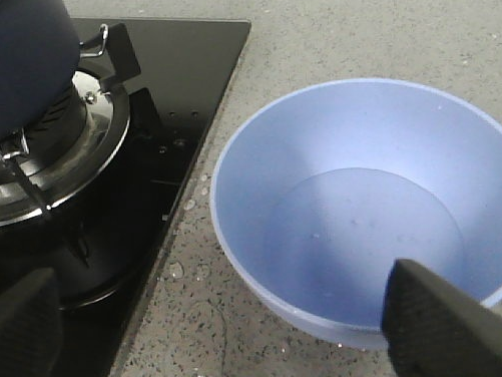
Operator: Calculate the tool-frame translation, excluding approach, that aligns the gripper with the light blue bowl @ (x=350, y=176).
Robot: 7.9 centimetres to the right, then 4.3 centimetres down
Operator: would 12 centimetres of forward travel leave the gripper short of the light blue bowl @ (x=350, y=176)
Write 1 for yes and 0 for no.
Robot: 1
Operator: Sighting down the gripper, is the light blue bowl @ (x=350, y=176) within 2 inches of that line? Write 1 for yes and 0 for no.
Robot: 0
